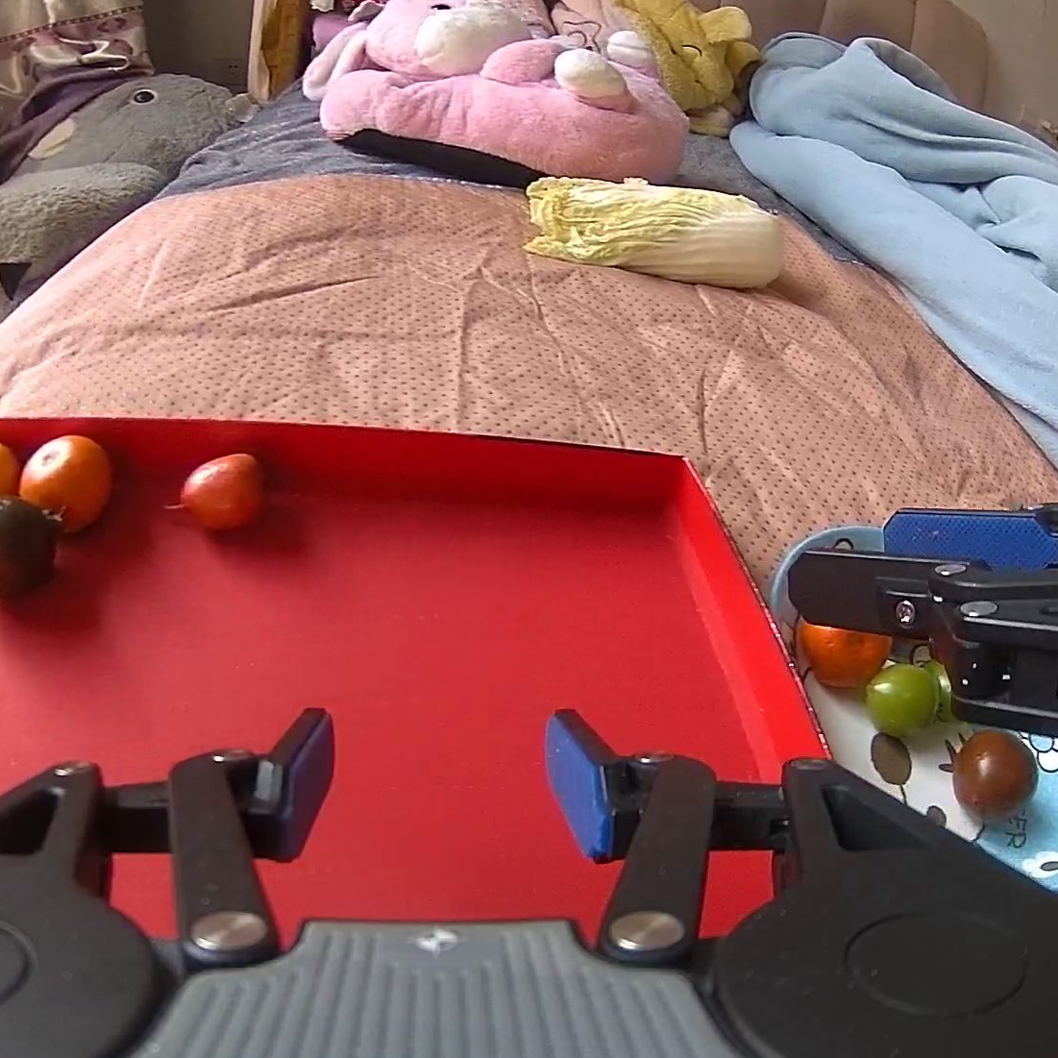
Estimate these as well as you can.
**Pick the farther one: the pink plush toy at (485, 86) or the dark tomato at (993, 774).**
The pink plush toy

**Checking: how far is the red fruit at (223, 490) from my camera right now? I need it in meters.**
Around 0.257 m

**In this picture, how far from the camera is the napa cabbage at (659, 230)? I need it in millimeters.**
Around 486 mm

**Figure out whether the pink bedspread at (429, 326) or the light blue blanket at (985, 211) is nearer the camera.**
The pink bedspread

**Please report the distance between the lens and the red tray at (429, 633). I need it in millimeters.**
Around 255 mm

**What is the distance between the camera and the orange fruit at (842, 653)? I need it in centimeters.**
Around 25.0 cm

